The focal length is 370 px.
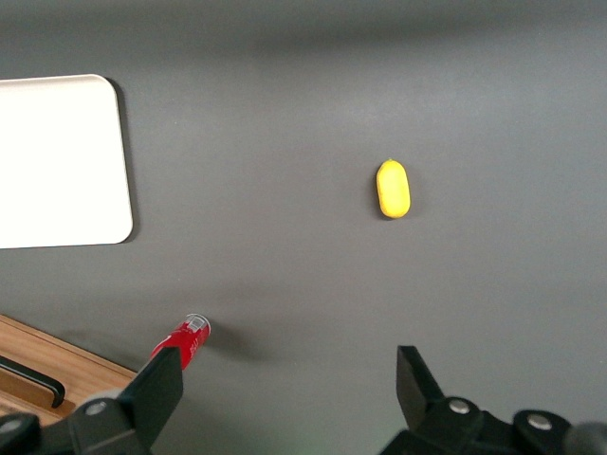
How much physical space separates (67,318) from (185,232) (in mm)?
265

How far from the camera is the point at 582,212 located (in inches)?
22.98

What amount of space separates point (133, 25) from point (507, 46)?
22.43 inches

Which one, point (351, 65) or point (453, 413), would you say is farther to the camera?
point (351, 65)

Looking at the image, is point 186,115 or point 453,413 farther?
point 186,115

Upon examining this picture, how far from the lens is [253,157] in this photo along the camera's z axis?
0.581 m

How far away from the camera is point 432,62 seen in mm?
552

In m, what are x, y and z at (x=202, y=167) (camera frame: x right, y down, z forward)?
(-0.169, -0.098, 0.585)

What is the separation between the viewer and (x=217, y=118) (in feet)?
1.877

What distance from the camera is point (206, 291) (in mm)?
618

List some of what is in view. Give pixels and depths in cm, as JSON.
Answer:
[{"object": "bottle", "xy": [185, 340], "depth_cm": 54.6}]

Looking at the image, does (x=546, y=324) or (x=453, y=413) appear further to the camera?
(x=546, y=324)

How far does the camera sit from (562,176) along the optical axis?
575 millimetres

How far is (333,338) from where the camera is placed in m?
0.627

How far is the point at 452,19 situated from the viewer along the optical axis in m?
0.542

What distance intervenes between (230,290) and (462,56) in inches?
20.51

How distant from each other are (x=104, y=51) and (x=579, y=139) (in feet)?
2.466

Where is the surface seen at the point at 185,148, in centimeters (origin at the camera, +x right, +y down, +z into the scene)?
(-19.5, -12.7, 58.1)
